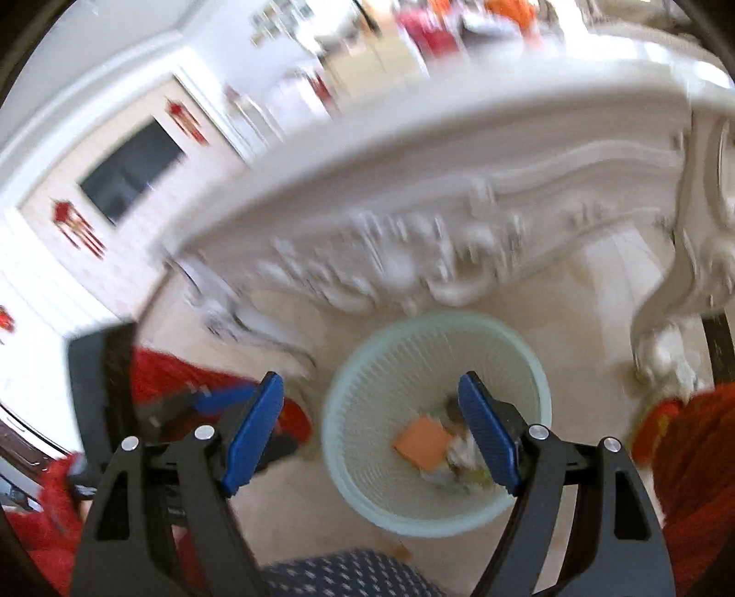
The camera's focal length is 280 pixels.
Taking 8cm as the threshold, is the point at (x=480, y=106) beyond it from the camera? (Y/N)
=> Y
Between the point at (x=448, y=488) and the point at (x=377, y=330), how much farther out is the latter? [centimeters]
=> 29.6cm
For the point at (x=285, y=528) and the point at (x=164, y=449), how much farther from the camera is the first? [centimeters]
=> 38.2cm
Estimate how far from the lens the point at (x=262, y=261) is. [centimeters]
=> 32.5cm
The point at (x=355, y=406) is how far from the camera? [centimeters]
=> 34.4cm
